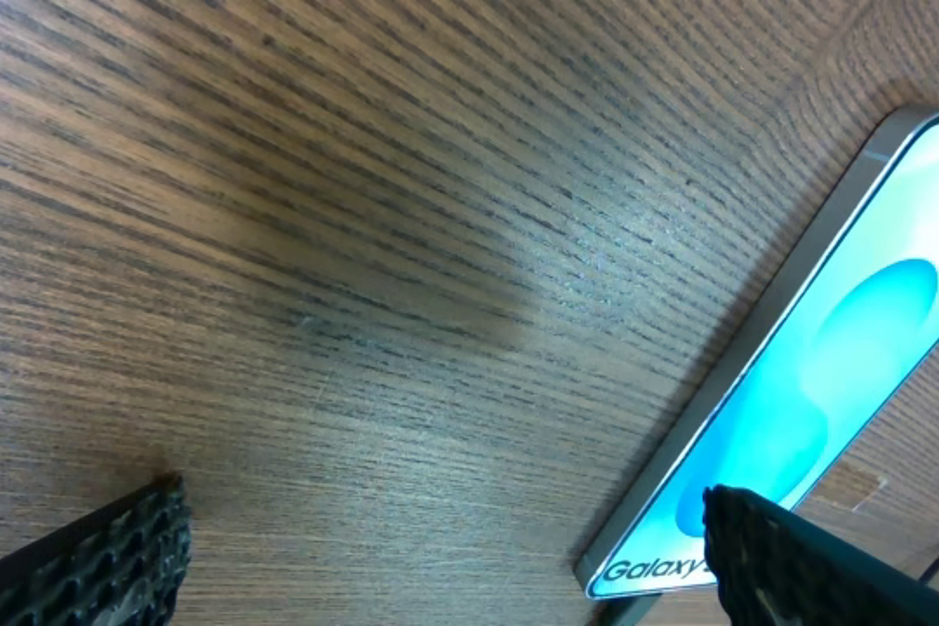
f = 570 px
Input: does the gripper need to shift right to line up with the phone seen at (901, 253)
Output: Yep
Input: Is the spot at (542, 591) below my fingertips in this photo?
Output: Yep
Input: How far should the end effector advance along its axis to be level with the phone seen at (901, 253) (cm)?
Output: 4.9 cm
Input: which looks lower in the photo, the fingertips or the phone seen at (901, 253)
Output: The fingertips
